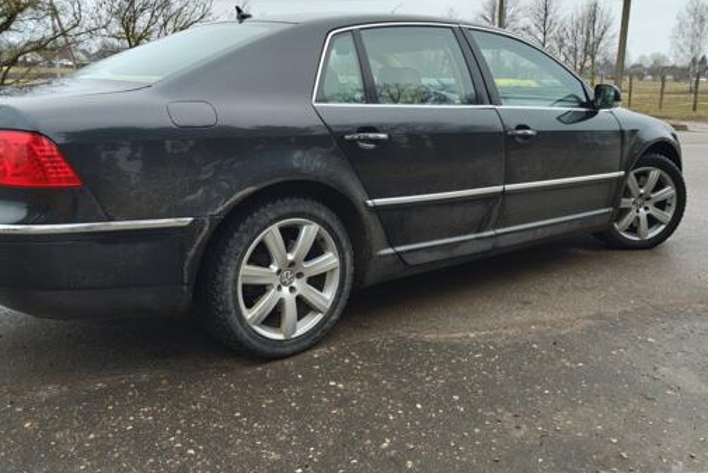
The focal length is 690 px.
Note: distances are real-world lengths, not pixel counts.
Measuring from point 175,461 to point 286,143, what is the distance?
1307 millimetres

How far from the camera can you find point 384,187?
324 centimetres

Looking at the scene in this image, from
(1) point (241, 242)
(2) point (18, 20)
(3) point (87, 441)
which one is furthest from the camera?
(2) point (18, 20)

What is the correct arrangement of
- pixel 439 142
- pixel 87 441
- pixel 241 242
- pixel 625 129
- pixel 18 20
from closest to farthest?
pixel 87 441, pixel 241 242, pixel 439 142, pixel 625 129, pixel 18 20

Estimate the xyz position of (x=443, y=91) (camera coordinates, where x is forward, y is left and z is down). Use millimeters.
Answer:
(3578, -466, -750)

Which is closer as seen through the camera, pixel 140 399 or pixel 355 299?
pixel 140 399

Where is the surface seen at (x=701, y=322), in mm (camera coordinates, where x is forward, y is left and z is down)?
(3582, -1774, 435)

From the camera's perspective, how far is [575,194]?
13.9 ft

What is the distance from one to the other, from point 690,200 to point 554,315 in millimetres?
4316

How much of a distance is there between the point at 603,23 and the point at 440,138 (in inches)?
1435

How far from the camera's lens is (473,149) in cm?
356

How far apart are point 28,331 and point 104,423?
1.08m

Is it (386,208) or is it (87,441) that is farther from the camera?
(386,208)

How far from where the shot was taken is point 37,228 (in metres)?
2.43

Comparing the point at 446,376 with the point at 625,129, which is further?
the point at 625,129

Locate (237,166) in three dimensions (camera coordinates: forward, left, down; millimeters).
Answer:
(2747, 464, -280)

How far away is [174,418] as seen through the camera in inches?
99.9

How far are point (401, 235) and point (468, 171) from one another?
0.51m

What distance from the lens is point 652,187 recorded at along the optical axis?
488 cm

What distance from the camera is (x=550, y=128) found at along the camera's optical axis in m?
3.99

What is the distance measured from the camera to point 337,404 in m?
2.65

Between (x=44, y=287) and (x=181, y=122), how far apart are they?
2.57 feet

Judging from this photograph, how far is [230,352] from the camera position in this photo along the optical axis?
312 centimetres
